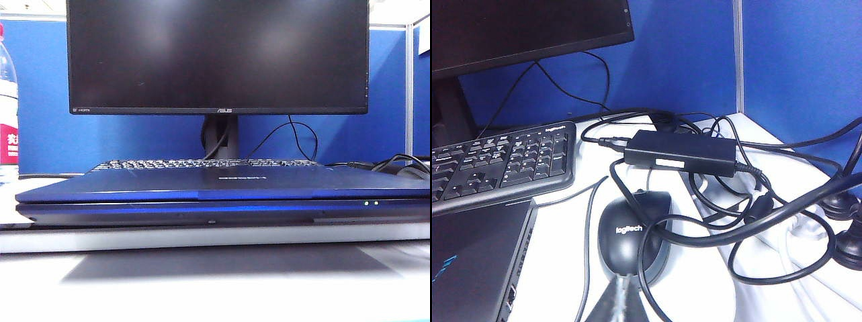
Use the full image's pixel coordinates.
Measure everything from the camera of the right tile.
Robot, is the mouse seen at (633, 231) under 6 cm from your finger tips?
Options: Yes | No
No

